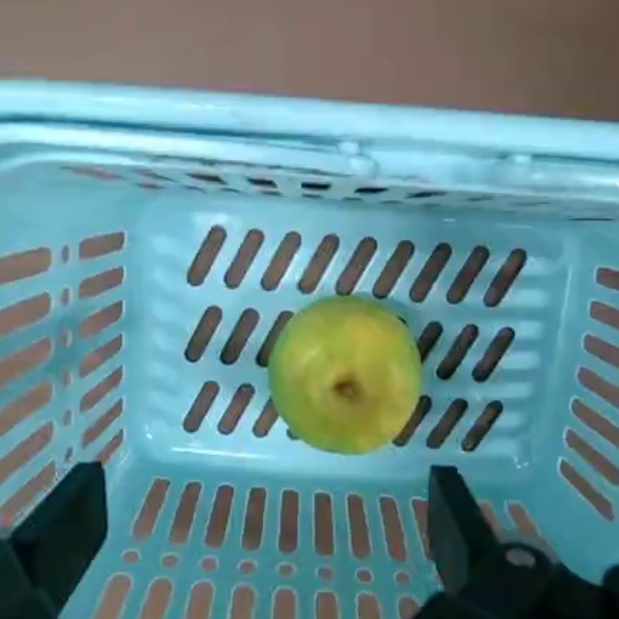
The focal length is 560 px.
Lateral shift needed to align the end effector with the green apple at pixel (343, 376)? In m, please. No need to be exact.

Right by 0.03 m

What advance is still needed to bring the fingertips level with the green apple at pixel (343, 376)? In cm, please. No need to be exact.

11 cm

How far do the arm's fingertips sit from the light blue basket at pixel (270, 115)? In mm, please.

97 mm

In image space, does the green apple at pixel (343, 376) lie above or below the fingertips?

Above

